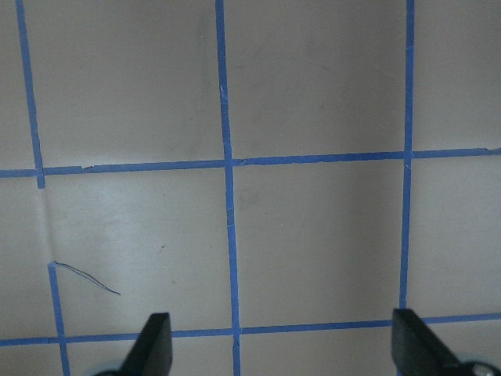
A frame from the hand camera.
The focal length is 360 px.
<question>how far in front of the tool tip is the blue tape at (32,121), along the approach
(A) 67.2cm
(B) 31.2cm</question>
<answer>B</answer>
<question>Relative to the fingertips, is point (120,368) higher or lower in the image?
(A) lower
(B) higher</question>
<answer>A</answer>
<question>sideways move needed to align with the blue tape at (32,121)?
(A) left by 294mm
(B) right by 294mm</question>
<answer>A</answer>
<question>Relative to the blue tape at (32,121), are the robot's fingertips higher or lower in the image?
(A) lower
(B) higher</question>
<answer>A</answer>
